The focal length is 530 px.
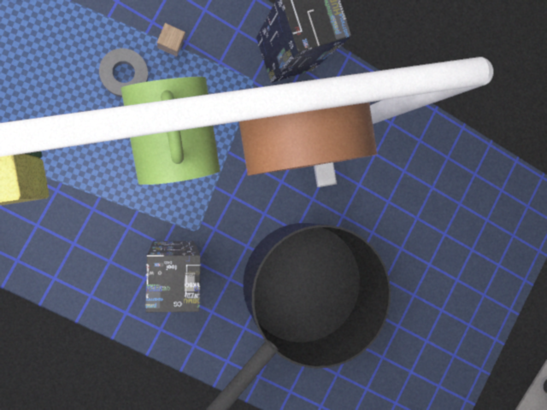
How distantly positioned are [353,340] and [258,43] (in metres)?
0.476

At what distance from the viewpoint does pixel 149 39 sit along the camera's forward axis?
79.2 centimetres

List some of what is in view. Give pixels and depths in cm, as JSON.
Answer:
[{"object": "block", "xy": [171, 39], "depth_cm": 76.7}, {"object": "box", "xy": [173, 277], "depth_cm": 61.3}]

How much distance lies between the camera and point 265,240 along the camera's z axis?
2.637ft

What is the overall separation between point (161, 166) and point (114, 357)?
1239mm

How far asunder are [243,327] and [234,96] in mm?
543

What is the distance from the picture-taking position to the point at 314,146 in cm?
39.3

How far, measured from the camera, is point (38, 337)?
1481 mm

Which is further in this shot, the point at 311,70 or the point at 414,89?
the point at 311,70

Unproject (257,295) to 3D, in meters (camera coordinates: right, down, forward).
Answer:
(-0.025, 0.141, 0.827)

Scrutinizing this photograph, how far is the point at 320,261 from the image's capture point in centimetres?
84.5

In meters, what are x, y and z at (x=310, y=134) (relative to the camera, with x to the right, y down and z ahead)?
(0.028, -0.052, 0.392)

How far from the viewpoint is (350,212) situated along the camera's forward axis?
2.813 feet

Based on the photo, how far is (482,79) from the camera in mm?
391

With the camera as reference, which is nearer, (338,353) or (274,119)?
(274,119)

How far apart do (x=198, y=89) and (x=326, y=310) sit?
1.670ft

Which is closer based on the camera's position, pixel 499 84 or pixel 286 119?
pixel 286 119

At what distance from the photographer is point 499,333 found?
2.993 ft
